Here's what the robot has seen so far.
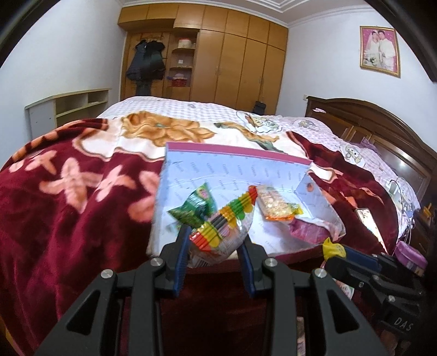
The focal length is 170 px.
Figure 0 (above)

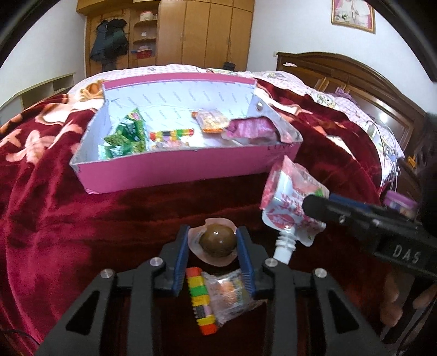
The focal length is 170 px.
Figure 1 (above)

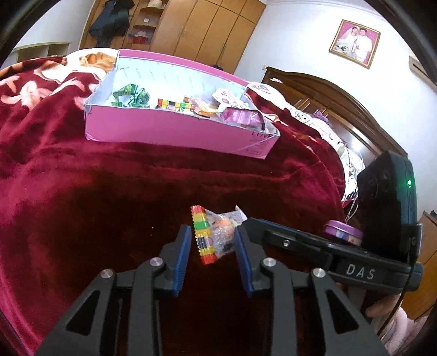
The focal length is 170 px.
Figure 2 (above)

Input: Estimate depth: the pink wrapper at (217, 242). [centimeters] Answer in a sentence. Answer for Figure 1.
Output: Measured from the camera, the pink wrapper at (217, 242) is 10.8 centimetres away.
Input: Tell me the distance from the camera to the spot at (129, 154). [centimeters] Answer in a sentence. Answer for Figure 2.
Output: The distance between the lens and the spot at (129, 154) is 14.1 centimetres.
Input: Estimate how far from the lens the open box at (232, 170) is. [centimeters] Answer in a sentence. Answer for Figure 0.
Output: The estimated depth of the open box at (232, 170) from the camera is 29.1 centimetres.
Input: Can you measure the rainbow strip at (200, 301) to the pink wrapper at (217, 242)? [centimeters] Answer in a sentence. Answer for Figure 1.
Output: The distance separating the rainbow strip at (200, 301) and the pink wrapper at (217, 242) is roughly 4.3 centimetres.
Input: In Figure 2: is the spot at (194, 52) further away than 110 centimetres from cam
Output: Yes.
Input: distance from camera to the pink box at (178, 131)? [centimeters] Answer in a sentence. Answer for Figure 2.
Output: The distance between the lens and the pink box at (178, 131) is 18.2 centimetres.
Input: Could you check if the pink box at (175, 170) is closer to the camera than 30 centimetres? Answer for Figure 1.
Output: Yes.
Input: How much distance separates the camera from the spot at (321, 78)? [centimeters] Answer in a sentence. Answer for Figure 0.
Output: From the lens, the spot at (321, 78) is about 153.2 centimetres away.
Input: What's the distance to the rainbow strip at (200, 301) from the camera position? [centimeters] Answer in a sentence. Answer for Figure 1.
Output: The depth at the rainbow strip at (200, 301) is 9.3 centimetres.
